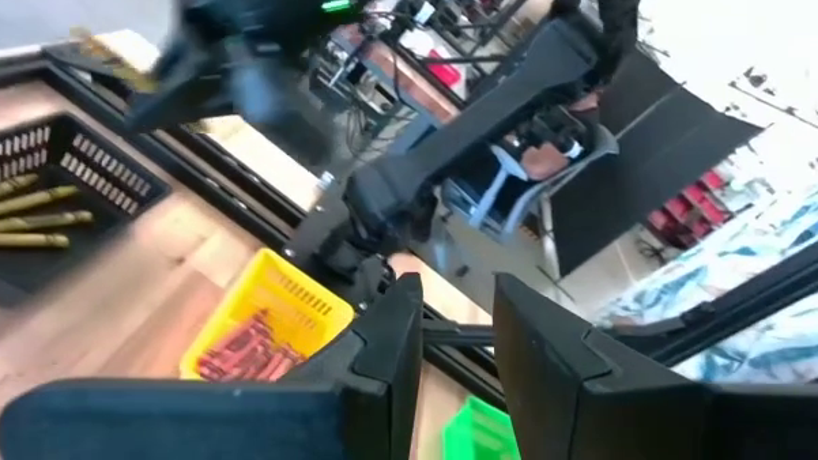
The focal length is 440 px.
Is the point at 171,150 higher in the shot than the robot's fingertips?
Yes.
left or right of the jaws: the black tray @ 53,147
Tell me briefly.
Left, that's it.
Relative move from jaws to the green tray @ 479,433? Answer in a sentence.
The fingertips need to go 5.4 cm to the right, 33.3 cm down and 27.8 cm forward.
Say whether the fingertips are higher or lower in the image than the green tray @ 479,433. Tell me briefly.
The fingertips are higher in the image.
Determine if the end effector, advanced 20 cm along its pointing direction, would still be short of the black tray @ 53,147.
yes
